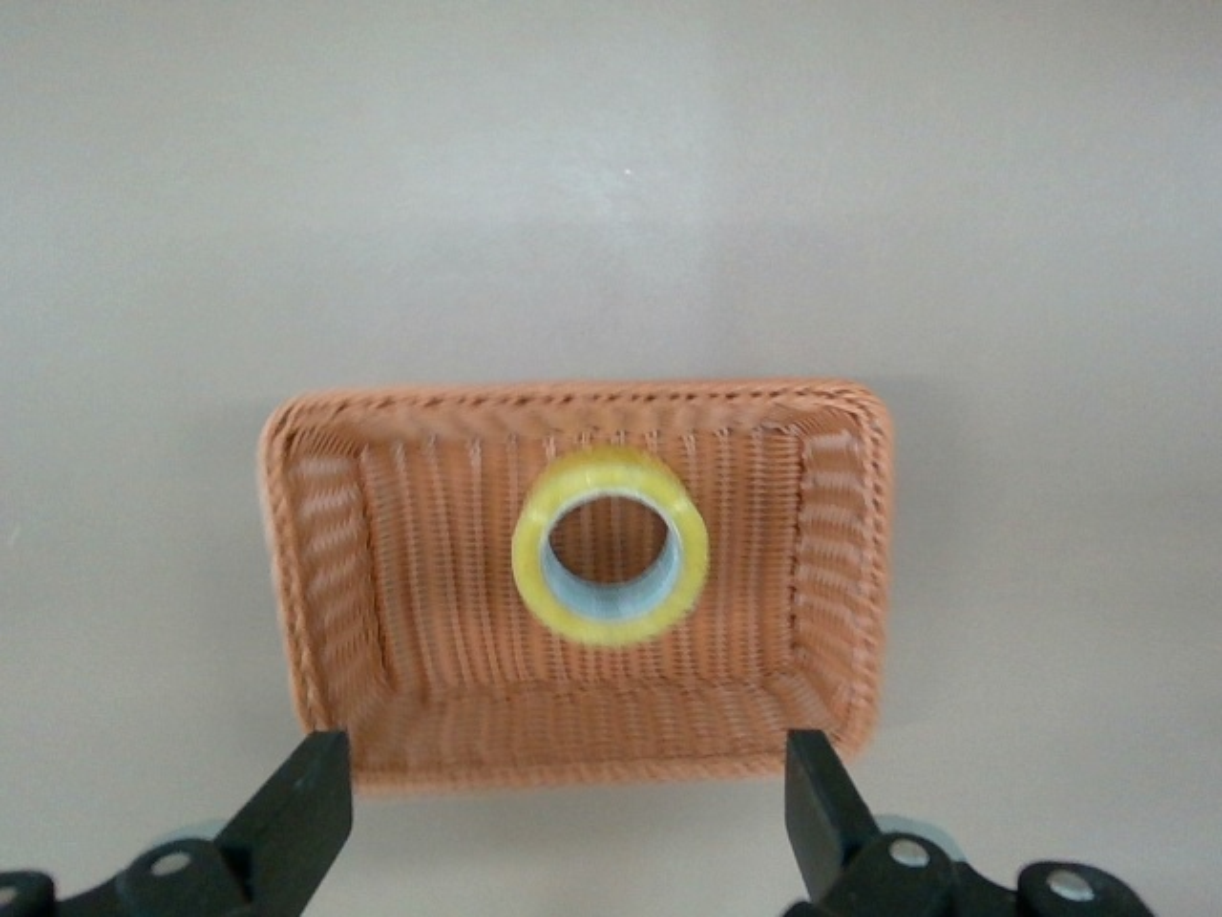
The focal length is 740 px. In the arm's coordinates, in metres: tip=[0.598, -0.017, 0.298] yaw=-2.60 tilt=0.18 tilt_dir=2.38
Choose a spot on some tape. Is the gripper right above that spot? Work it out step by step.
Tape: pixel (587, 612)
Spot straight below the gripper: (575, 439)
Offset right in the picture ≈ 0.004 m
Offset up in the picture ≈ -0.094 m
Picture right, in the arm's axes = (cos(yaw), sin(yaw)) = (cos(-2.60), sin(-2.60)) = (-0.857, -0.516)
Picture up, in the arm's axes = (-sin(yaw), cos(yaw)) = (0.516, -0.857)
Move = offset right × picture right + offset up × picture up = 0.004 × (-0.857, -0.516) + (-0.094) × (0.516, -0.857) = (-0.052, 0.078) m
Target = tip + move = (0.598, -0.017) + (-0.052, 0.078) = (0.546, 0.061) m
Distance to move = √((-0.052)² + 0.078²) = 0.094 m
Lined up (within 0.02 m)? 0.094 ≥ 0.02, so no
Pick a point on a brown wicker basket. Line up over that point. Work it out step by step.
Brown wicker basket: pixel (396, 488)
Spot straight below the gripper: (575, 439)
Offset right in the picture ≈ -0.113 m
Offset up in the picture ≈ -0.028 m
Picture right, in the arm's axes = (cos(yaw), sin(yaw)) = (cos(-2.60), sin(-2.60)) = (-0.857, -0.516)
Picture up, in the arm's axes = (-sin(yaw), cos(yaw)) = (0.516, -0.857)
Move = offset right × picture right + offset up × picture up = -0.113 × (-0.857, -0.516) + (-0.028) × (0.516, -0.857) = (0.082, 0.082) m
Target = tip + move = (0.598, -0.017) + (0.082, 0.082) = (0.680, 0.065) m
Distance to move = √(0.082² + 0.082²) = 0.116 m
Lined up before the move (within 0.02 m)? 0.116 ≥ 0.02, so no
